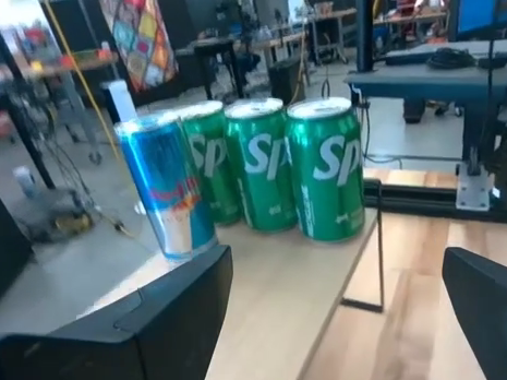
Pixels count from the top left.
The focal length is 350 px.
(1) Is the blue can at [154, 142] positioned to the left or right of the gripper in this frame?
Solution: The answer is left.
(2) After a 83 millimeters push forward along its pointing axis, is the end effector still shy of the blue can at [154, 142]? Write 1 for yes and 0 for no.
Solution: 1
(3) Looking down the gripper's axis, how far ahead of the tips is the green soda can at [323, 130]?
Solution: Around 18.4 centimeters to go.
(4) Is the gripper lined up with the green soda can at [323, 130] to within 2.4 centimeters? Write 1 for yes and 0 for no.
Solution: 1
